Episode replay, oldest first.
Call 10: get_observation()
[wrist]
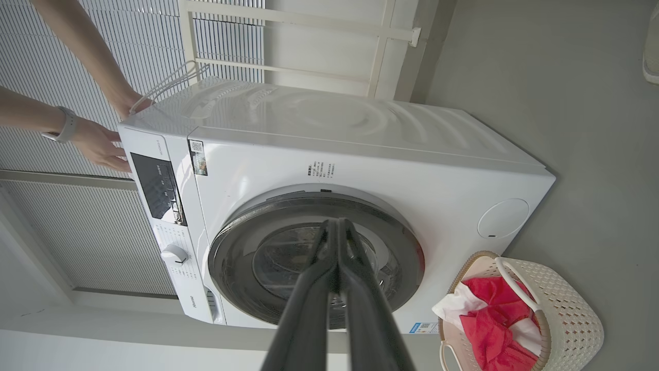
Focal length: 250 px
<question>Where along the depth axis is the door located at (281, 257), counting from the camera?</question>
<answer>62.6cm.</answer>
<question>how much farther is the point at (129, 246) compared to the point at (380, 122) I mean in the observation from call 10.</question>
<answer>98.0cm.</answer>
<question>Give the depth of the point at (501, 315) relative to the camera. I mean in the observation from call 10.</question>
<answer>50.1cm.</answer>
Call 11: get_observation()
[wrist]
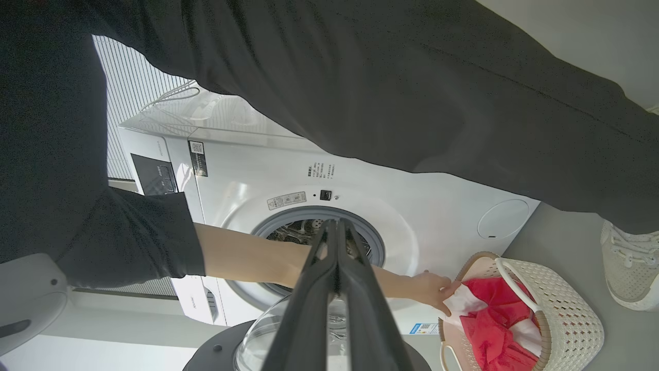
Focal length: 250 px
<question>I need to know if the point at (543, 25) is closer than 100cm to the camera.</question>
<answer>Yes.</answer>
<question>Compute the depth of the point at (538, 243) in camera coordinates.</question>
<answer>54.5cm.</answer>
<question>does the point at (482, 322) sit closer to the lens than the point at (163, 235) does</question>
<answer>No.</answer>
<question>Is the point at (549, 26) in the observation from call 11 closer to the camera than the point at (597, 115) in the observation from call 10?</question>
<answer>No.</answer>
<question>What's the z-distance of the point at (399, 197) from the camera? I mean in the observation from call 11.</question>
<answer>49.6cm.</answer>
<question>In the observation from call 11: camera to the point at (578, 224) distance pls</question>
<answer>45.8cm.</answer>
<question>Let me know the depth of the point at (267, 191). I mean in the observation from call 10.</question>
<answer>49.1cm.</answer>
